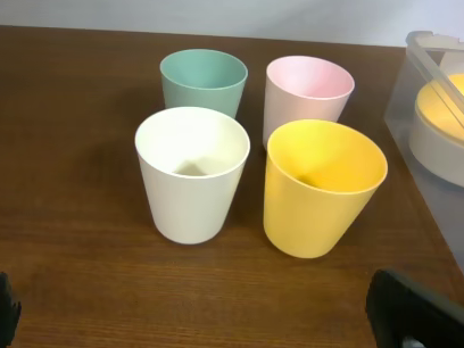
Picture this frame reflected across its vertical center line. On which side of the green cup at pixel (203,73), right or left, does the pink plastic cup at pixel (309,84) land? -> left
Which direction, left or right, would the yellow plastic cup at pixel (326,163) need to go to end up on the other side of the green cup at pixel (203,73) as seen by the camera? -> left
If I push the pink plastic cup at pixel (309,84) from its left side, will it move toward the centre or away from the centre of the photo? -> away from the centre
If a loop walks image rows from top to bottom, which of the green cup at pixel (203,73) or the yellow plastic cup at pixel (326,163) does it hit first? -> the green cup
